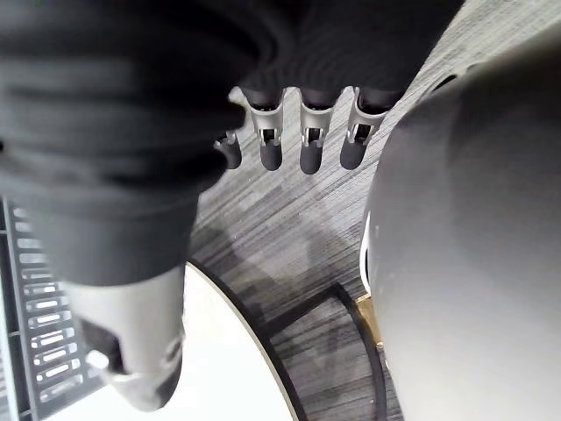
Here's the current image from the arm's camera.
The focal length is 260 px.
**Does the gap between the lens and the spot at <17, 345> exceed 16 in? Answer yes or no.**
no

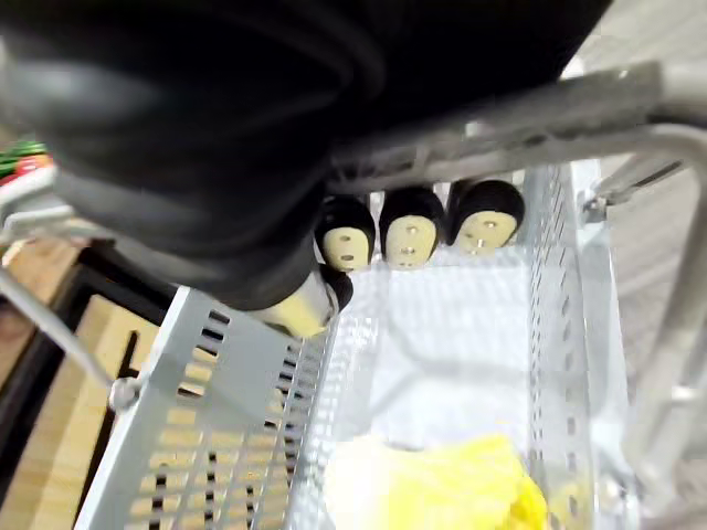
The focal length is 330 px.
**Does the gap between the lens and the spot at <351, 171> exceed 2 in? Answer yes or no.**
yes

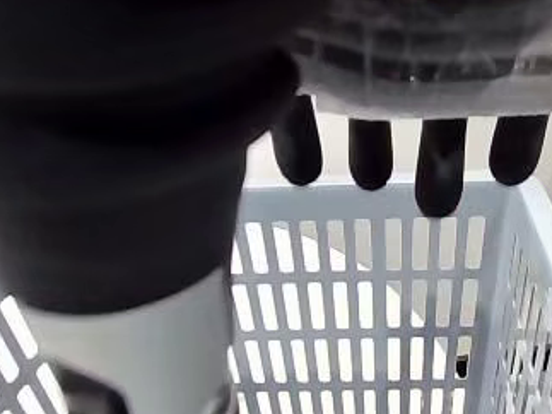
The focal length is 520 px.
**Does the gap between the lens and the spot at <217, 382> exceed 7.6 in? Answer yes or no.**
no

